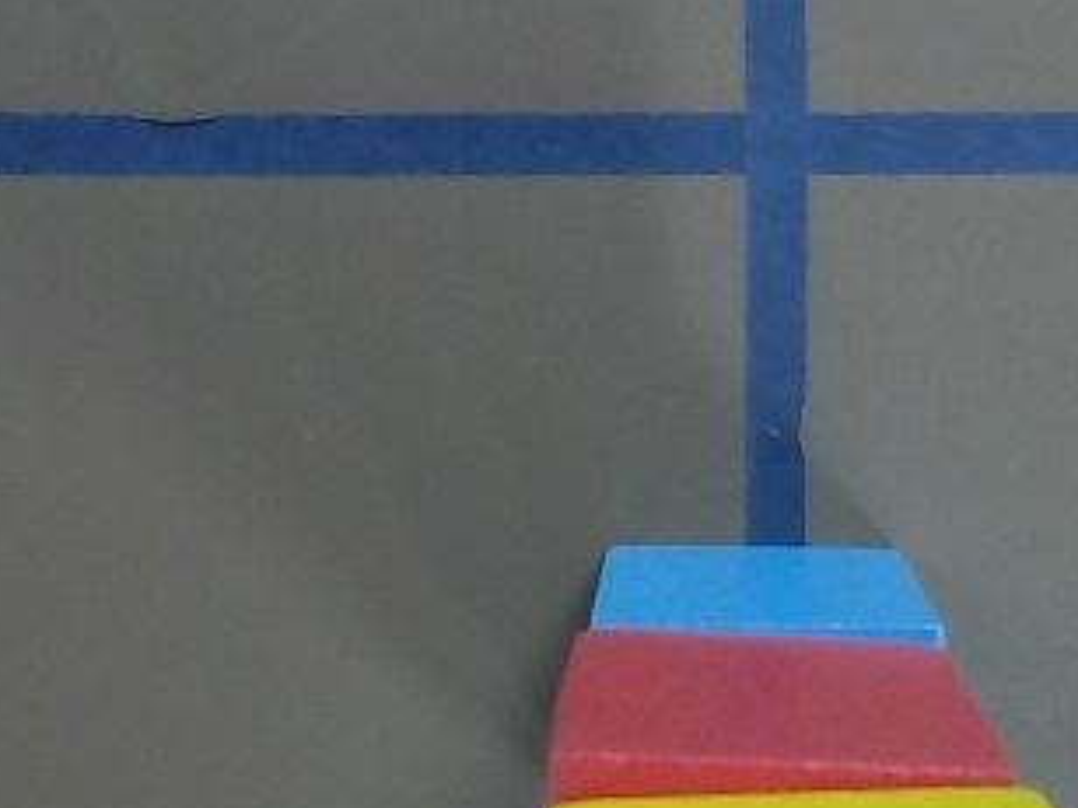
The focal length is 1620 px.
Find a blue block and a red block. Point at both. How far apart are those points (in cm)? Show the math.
Blue block: pixel (666, 589), depth ≈ 24.0 cm
Red block: pixel (666, 711), depth ≈ 18.9 cm
Offset across the image ≈ 0.6 cm
Depth offset = 24.0 - 18.9 = 5.1 cm
Distance = sqrt(offset across the image^2 + depth offset^2) = sqrt(0.6^2 + 5.1^2) = 5.1 cm
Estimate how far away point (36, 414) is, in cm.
26.4
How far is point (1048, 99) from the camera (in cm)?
26.3
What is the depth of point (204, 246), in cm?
26.2
